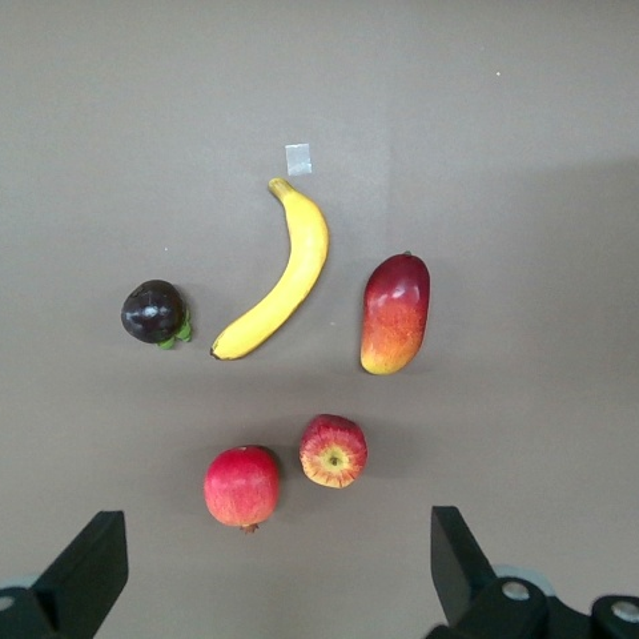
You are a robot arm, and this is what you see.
To be in line with the apple at pixel 334,450, the fingertips should slide 2.9 centimetres to the right.
Looking through the wrist camera, the vertical separation between the gripper's forward line and the banana at pixel 304,264 is 9.1 centimetres up.
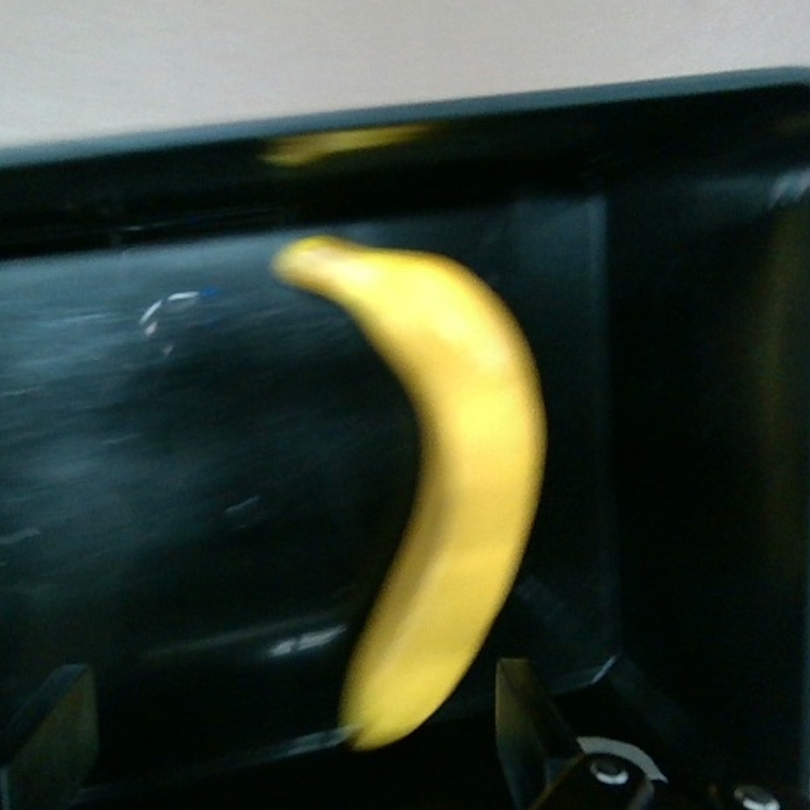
To be in line with the banana at pixel 461,499, the fingertips should slide 5.0 centimetres to the right.
Looking through the wrist camera, the vertical separation between the gripper's forward line and the box at pixel 37,429 is 5.2 centimetres up.
